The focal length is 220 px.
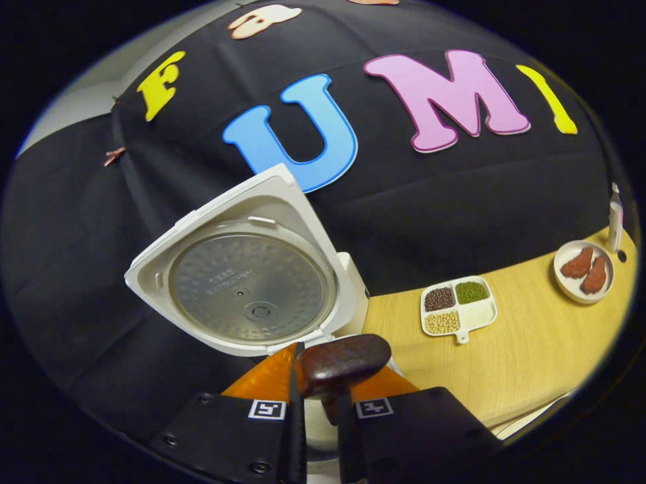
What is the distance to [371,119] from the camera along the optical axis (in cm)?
40.3

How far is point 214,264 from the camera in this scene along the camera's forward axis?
0.697 feet

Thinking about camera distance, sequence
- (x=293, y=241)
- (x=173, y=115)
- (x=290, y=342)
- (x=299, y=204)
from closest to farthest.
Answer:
(x=299, y=204) → (x=293, y=241) → (x=290, y=342) → (x=173, y=115)

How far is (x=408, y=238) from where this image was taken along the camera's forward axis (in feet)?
1.700

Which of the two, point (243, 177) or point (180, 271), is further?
point (243, 177)

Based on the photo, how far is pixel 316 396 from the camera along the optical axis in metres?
0.073

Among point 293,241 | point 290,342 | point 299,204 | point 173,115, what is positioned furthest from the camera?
point 173,115

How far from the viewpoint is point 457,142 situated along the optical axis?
37.4 centimetres

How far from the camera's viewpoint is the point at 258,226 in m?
0.202

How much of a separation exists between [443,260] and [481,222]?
0.521 ft

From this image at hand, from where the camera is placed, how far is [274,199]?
0.184 meters

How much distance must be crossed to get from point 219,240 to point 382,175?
0.396 metres

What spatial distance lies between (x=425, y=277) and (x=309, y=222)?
49.3 cm

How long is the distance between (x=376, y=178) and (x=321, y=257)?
32.9 centimetres

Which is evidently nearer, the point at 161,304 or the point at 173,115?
the point at 161,304

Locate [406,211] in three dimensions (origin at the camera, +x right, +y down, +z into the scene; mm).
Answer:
(202, -84, 487)

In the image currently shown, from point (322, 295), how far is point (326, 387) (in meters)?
0.189

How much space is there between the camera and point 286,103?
1.332ft

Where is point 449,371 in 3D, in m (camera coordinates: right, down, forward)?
(0.219, 0.247, 0.255)

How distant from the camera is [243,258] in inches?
8.52

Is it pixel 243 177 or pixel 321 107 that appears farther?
pixel 243 177

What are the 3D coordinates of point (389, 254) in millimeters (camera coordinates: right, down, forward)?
(176, 37, 553)

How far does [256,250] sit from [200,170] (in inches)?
17.03
